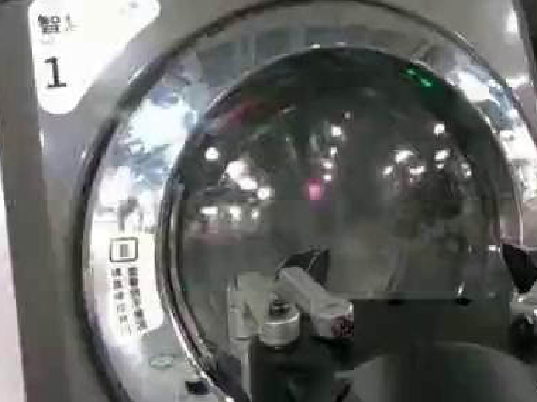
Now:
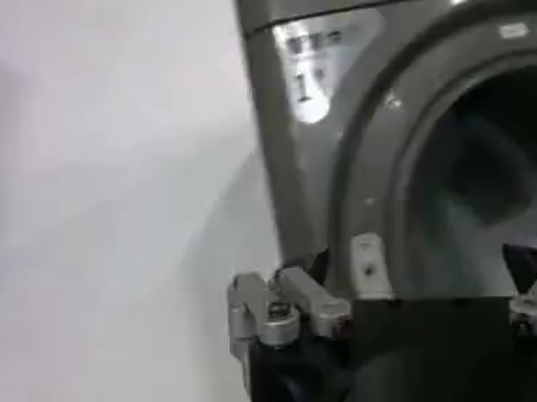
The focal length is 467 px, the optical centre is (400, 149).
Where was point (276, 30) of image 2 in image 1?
[28, 4]
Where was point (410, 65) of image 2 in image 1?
[186, 59]
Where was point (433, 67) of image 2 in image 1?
[212, 62]
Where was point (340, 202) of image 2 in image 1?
[87, 204]
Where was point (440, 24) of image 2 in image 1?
[227, 19]
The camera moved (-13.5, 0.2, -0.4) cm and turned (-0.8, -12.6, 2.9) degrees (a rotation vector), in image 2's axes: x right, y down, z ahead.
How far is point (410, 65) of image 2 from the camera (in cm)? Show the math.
Match in image 1: (186, 59)
Lens distortion: small
With the camera's turn undone = (186, 59) rotated by (0.8, 12.6, -2.9) degrees = (296, 67)
Parallax in x = 296 - 410 = -114 px
Pixels from centre = 296 - 400 = -104 px
Depth = (focal length × move right - pixels from centre × move ahead) / parallax = (467 × (-13.5) - (-104) × (-0.4)) / (-114) = (-6304.5 - 41.6) / (-114) = -6346.1 / (-114) = 55.7 cm
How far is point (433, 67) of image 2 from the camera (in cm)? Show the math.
Match in image 1: (212, 62)
Lens distortion: small
With the camera's turn undone = (212, 62) rotated by (0.8, 12.6, -2.9) degrees = (319, 67)
Parallax in x = 319 - 433 = -114 px
Pixels from centre = 319 - 400 = -81 px
Depth = (focal length × move right - pixels from centre × move ahead) / parallax = (467 × (-13.5) - (-81) × (-0.4)) / (-114) = (-6304.5 - 32.4) / (-114) = -6336.9 / (-114) = 55.6 cm
